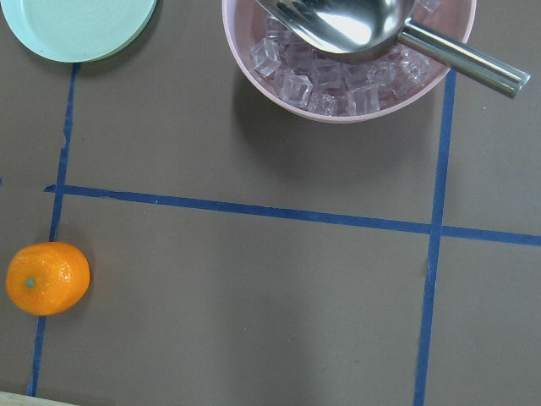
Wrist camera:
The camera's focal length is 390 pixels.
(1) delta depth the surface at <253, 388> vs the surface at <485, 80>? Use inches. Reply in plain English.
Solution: Something like 4.8 inches.
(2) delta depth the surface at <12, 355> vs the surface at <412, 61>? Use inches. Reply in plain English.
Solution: Something like 3.6 inches.
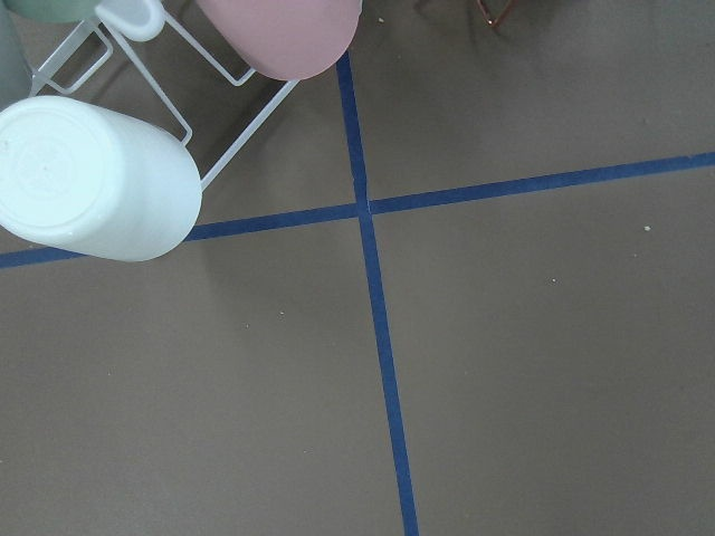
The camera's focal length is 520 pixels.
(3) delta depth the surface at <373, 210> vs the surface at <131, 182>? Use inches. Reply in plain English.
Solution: Something like 6.1 inches.
